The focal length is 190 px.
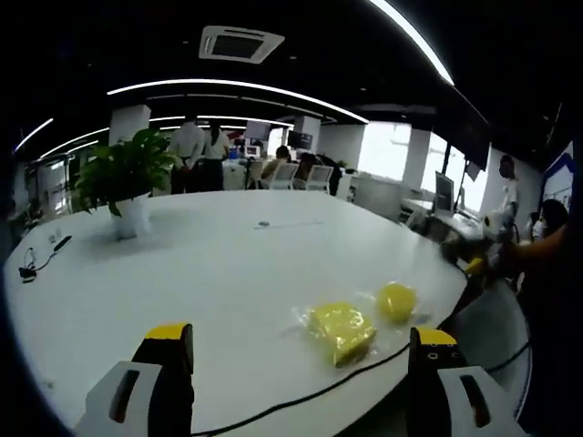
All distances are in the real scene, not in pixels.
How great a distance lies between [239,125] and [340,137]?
3642 millimetres

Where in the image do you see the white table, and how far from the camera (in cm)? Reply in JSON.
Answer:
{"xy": [209, 273], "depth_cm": 36.8}

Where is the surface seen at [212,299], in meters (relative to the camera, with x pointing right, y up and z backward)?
(-0.157, -0.109, -0.304)

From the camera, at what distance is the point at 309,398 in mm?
174

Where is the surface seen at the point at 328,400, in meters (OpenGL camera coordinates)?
(0.033, -0.198, -0.172)

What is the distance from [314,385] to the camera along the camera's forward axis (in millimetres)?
192

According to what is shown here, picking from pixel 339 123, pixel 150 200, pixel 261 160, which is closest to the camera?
pixel 150 200

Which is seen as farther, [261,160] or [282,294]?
[261,160]

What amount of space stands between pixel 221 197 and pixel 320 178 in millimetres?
2563

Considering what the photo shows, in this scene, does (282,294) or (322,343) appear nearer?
(322,343)

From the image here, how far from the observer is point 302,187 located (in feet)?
10.820

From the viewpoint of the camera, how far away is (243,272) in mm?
395

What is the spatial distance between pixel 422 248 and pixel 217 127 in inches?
110.38

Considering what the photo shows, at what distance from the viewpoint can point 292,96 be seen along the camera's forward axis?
4236mm

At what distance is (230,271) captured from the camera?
0.388m

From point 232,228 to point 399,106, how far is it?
470.0 cm

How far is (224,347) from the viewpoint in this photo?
0.224m

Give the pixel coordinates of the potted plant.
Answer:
(127,177)

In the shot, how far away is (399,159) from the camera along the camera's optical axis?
444.7 cm
